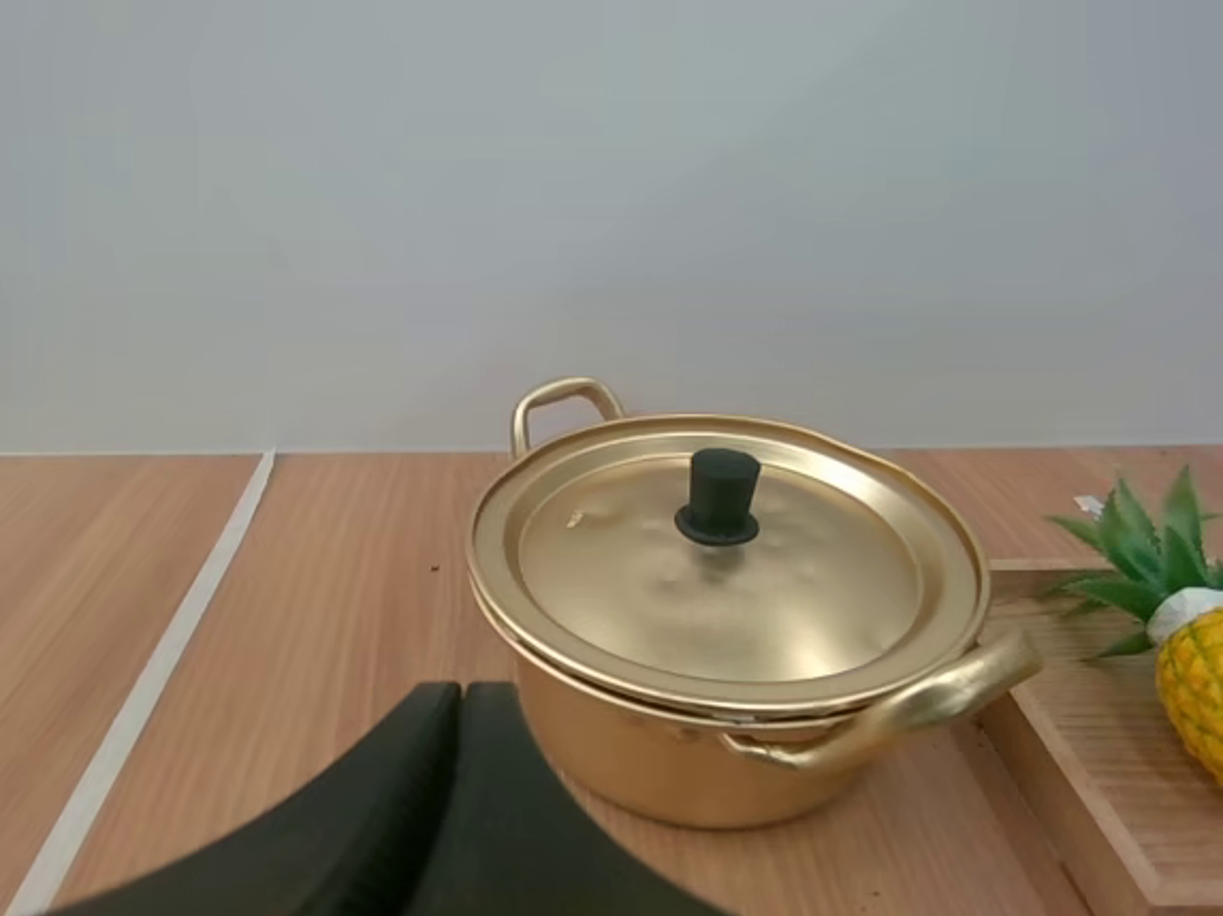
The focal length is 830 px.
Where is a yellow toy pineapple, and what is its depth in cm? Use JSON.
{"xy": [1181, 643], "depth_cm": 27.5}
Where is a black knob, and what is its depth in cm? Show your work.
Position in the image: (722, 498)
Opposite edges: (716, 547), (719, 449)
Size in pixels = √((719 − 716)² + (547 − 449)²) = 98 px
True size ≈ 3.2 cm
Distance = focal length × true size / size in pixels = 830 × 3.2 / 98 = 27.1 cm
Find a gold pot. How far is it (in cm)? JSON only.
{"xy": [733, 643], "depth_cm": 23.9}
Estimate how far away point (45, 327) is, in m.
0.450
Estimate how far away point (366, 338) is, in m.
0.457
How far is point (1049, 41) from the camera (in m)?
0.381
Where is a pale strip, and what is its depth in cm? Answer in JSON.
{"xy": [159, 673], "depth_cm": 33.2}
